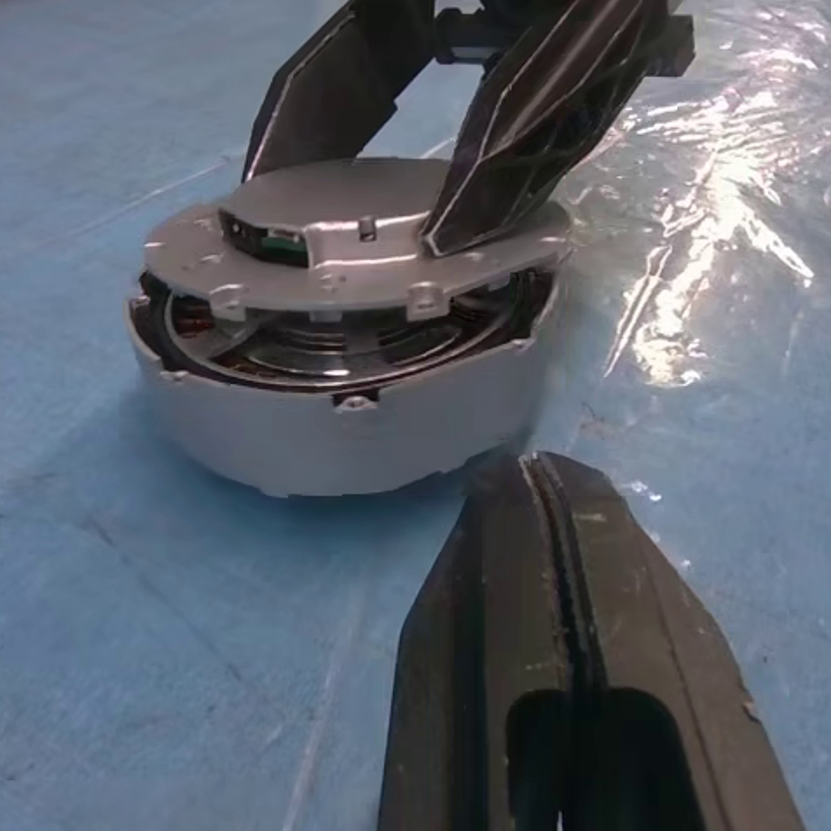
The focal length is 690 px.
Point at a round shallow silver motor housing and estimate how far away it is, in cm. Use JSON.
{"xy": [320, 358], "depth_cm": 12.5}
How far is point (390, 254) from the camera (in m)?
0.130
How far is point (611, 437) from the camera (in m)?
0.171
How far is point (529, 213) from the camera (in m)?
0.143
